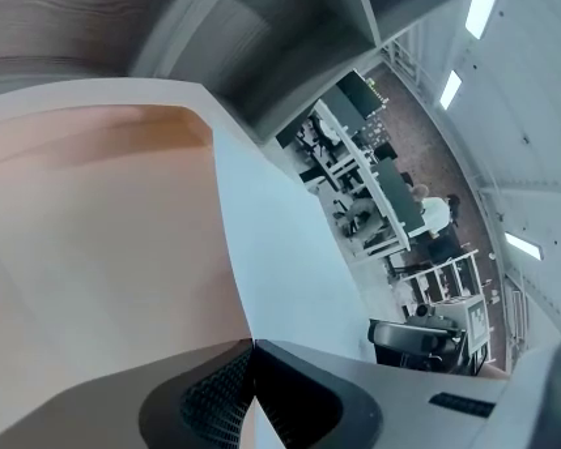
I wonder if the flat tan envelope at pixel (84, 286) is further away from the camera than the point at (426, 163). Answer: no
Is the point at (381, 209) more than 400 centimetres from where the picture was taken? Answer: no
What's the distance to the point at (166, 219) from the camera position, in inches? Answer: 5.9 inches
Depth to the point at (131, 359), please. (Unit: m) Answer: 0.084 metres
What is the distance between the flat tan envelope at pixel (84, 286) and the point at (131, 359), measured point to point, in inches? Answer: 2.2 inches
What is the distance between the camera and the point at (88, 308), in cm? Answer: 7.9 centimetres
